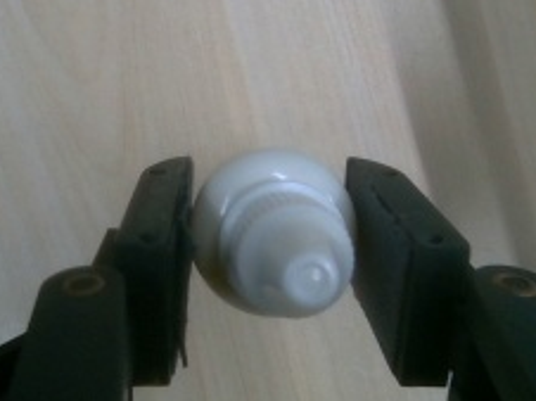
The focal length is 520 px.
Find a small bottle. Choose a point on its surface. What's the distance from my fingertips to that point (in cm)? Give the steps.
Where the fingertips would meet: pixel (259, 203), depth ≈ 11.2 cm
Small bottle: pixel (273, 228), depth ≈ 8.0 cm
Forward = object depth − fingertip depth = 8.0 − 11.2 = -3.2 cm
Right of the fingertips ≈ 0.0 cm
Down from the fingertips ≈ 0.2 cm
Distance = √(forward² + right² + down²) = √((-3.2)² + 0.0² + 0.2²) = 3.2 cm
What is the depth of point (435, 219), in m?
0.080
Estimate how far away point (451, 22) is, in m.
0.165
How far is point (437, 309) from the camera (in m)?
0.075
